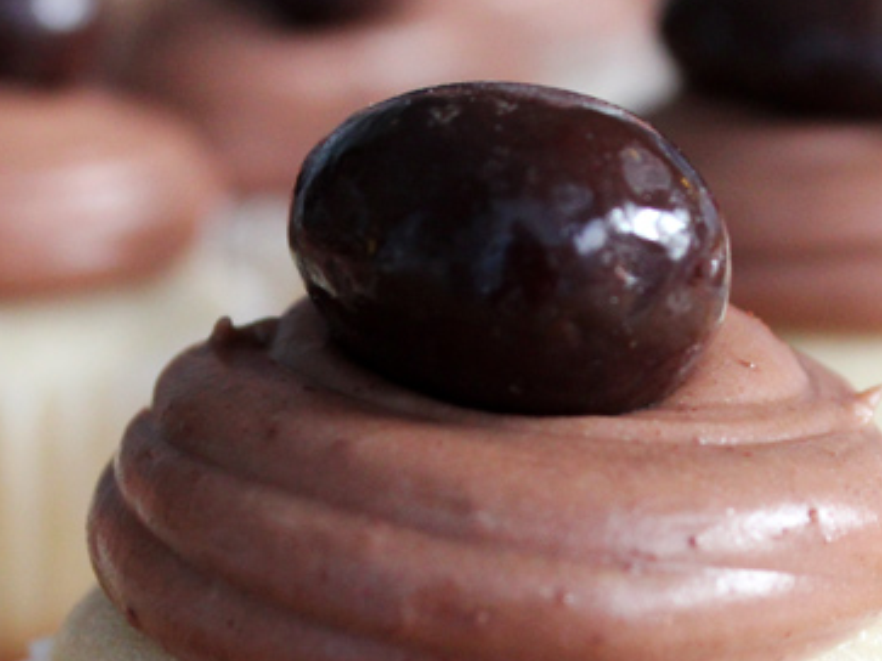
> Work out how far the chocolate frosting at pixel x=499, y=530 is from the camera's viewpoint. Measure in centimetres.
17.3
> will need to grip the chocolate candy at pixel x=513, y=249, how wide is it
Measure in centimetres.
2.1
